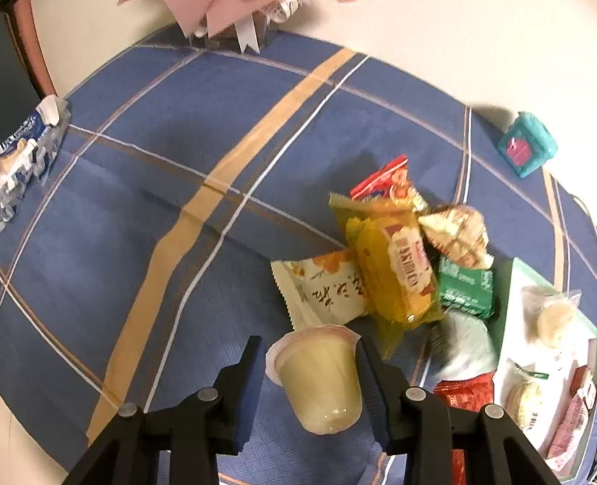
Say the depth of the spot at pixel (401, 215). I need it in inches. 6.6 inches
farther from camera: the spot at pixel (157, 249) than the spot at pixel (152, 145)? nope
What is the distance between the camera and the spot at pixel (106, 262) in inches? 7.6 inches
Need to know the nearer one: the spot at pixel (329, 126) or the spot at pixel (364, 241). the spot at pixel (364, 241)
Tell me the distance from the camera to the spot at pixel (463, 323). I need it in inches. 7.2 inches
